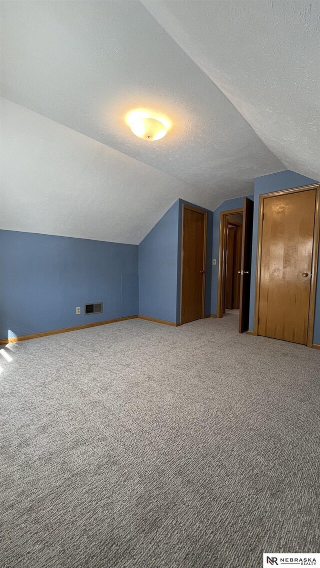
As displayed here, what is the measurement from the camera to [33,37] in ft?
4.70

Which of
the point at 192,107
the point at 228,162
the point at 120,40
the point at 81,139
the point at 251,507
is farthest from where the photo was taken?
the point at 228,162

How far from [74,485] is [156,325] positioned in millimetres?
3156

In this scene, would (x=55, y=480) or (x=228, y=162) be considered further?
(x=228, y=162)

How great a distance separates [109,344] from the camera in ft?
10.5

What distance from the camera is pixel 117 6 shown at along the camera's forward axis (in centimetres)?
125

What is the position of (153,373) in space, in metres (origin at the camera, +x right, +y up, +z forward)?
(-0.06, -0.86, 2.32)

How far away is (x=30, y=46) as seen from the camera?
149 centimetres

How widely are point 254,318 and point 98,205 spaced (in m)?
2.86

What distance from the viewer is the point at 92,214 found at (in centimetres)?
358

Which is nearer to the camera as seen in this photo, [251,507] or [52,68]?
[251,507]

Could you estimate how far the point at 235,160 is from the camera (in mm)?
3012

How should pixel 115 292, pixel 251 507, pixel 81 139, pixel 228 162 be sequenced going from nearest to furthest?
pixel 251 507 < pixel 81 139 < pixel 228 162 < pixel 115 292

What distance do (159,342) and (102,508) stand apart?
2290mm

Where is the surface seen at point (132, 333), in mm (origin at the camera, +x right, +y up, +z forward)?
(-432, -767, 3750)

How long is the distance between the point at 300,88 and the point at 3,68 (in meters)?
1.92

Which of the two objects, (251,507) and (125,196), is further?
(125,196)

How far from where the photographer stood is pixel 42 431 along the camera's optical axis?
150cm

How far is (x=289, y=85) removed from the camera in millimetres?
1321

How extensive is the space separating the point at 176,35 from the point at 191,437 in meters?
2.31

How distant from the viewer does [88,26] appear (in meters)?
1.35

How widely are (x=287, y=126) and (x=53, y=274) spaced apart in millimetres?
3280

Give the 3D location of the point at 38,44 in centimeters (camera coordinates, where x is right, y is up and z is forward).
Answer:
(-74, 147, 147)
